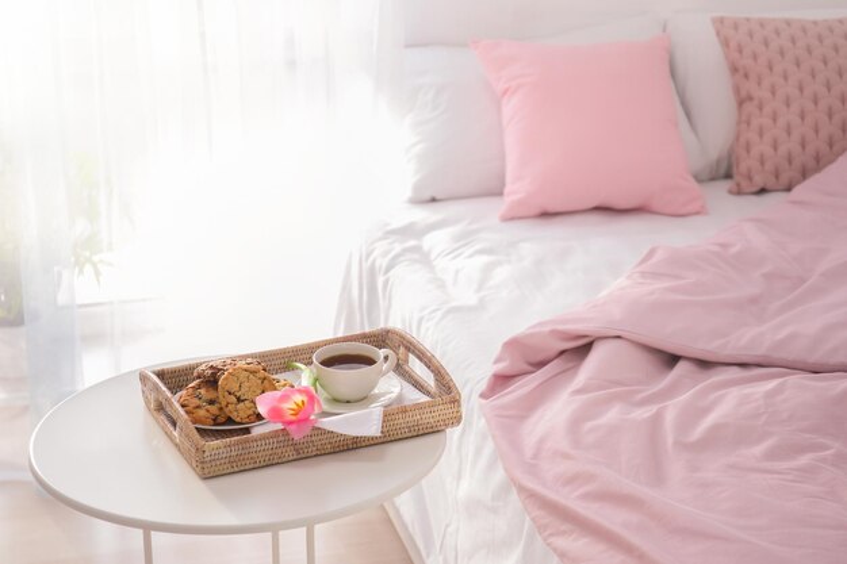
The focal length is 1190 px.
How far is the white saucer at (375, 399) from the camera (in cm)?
156.2
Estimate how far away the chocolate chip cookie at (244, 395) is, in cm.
148.6
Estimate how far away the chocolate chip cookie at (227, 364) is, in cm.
153.4
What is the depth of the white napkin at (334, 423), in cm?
144.0
